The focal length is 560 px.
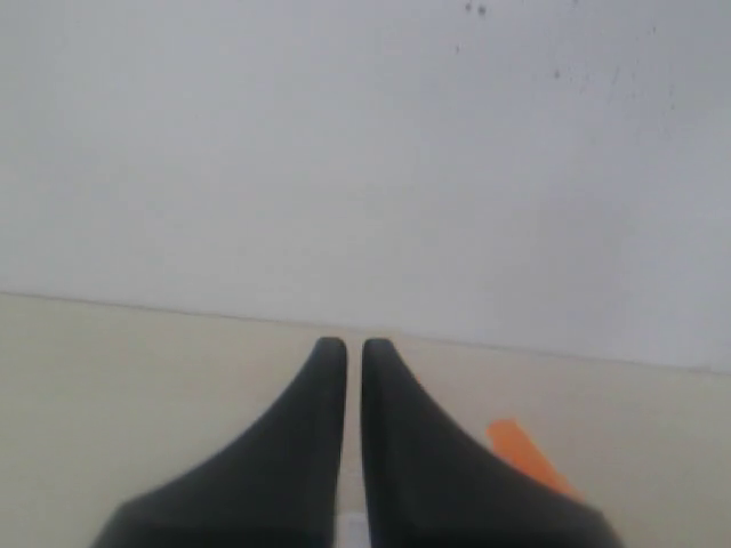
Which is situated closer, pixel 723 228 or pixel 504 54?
pixel 504 54

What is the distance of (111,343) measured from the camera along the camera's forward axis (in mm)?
573

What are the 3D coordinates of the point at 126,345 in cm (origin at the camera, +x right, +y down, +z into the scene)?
(-23.9, 9.8, 57.2)

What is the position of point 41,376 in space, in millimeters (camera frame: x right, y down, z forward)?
(-303, 120, 535)

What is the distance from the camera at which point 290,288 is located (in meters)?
0.58

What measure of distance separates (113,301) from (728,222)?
23.49 inches

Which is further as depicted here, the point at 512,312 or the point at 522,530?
the point at 512,312

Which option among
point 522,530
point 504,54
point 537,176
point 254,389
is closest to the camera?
point 522,530

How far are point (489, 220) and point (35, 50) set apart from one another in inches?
15.61

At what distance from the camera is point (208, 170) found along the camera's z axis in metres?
0.50

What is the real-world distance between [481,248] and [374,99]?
0.17 meters

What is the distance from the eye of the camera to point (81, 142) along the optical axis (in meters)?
0.49

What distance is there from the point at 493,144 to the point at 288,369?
0.29 meters

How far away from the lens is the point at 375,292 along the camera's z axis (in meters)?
0.57

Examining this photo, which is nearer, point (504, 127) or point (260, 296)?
point (504, 127)

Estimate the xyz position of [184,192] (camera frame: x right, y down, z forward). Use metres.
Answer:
(-0.164, -0.052, 0.517)

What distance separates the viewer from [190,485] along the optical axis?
0.06 m

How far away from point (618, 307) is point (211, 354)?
0.40 m

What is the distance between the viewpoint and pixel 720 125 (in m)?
0.42

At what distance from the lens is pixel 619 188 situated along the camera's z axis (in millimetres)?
466

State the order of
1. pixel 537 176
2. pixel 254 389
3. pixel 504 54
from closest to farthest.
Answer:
pixel 504 54 → pixel 537 176 → pixel 254 389

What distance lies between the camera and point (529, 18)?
0.39 meters

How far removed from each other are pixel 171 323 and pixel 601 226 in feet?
1.43
